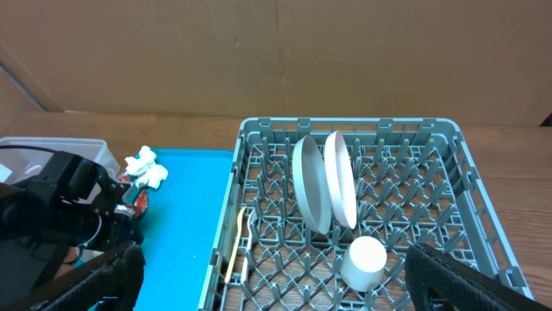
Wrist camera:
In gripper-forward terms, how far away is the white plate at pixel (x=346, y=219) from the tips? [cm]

About 31.0 cm.

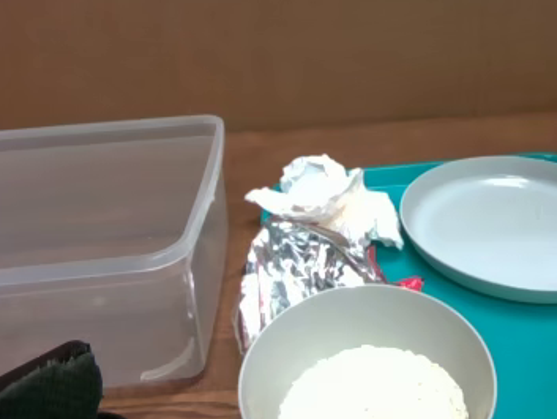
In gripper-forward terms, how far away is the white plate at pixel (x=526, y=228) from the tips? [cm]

About 28.8 cm.

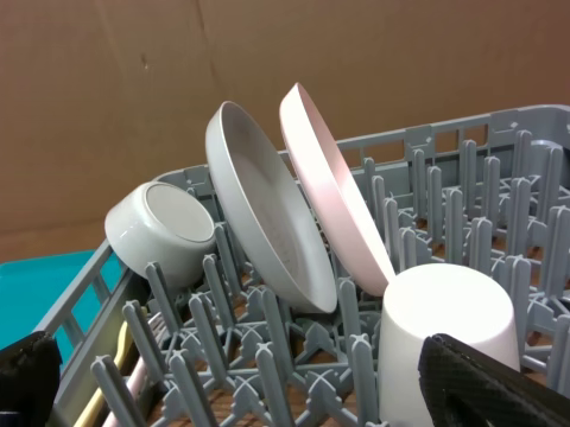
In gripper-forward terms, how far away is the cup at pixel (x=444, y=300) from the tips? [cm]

About 8.0 cm.

